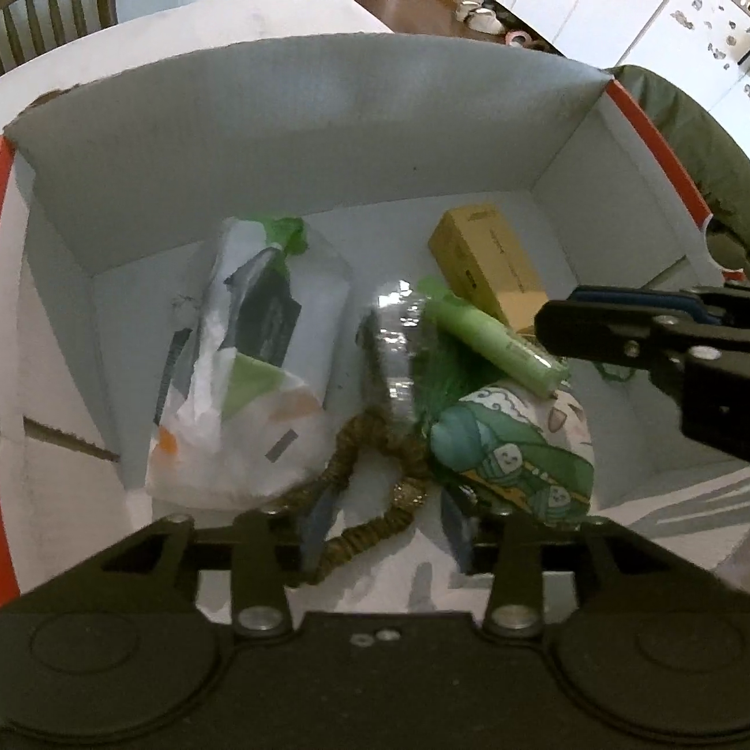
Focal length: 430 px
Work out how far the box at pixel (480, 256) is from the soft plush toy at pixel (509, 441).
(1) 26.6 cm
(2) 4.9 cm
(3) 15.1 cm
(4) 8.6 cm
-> (4)
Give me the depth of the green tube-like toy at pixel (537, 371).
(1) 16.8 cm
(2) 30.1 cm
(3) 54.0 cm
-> (1)
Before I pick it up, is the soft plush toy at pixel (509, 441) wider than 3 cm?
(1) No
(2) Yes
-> (2)
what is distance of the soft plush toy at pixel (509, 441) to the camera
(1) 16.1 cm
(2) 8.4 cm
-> (1)
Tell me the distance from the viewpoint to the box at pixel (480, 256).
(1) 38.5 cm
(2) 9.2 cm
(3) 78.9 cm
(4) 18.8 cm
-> (4)
